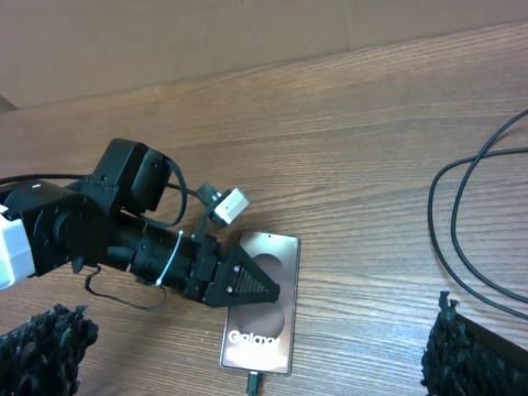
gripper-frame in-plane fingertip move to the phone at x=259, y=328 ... left by 0.3cm / down by 25.1cm
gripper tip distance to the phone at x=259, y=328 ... 35.7cm
